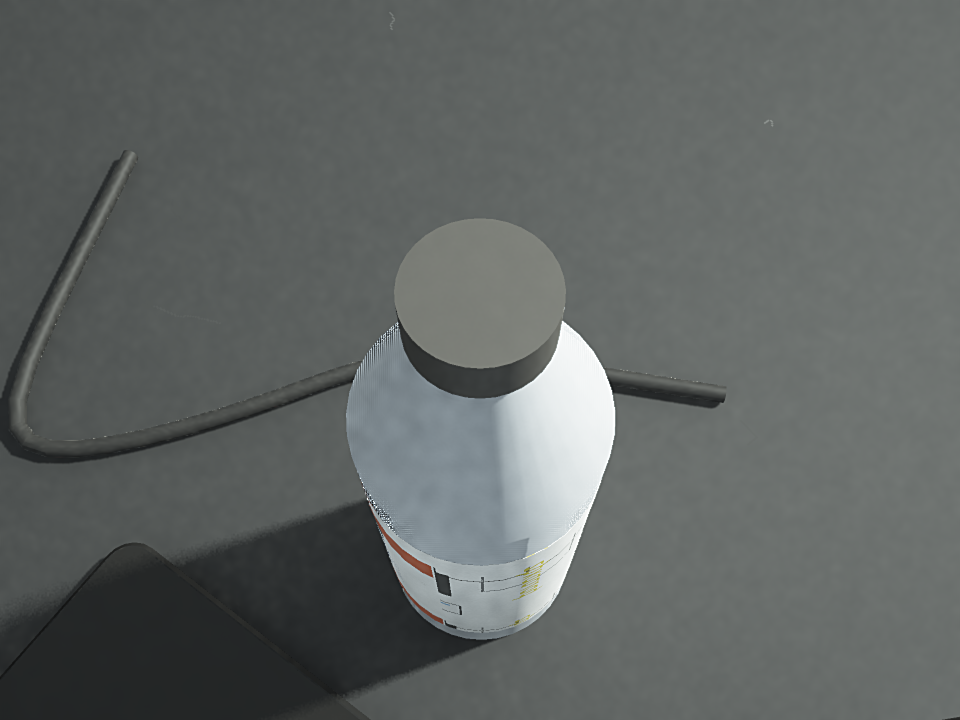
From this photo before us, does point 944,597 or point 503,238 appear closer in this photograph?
point 503,238

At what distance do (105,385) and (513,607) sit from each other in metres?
0.188

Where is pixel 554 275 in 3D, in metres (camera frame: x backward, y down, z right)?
(-0.164, -0.015, 0.013)

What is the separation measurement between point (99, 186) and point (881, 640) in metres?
0.355

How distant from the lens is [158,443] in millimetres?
349

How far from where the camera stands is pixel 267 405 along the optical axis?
0.350 metres

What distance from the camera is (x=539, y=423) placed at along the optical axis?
0.602ft

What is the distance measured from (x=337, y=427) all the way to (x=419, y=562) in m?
0.128

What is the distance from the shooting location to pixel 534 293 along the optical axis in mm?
162

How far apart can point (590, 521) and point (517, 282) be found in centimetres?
19.0

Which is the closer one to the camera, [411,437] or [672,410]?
[411,437]

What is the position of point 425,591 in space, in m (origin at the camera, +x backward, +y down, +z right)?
(-0.266, 0.066, -0.016)

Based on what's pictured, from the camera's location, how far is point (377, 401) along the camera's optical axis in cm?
19.6

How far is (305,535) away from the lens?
1.096 feet

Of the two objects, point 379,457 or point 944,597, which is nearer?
point 379,457

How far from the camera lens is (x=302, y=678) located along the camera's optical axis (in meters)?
0.305

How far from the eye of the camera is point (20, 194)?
0.398 meters
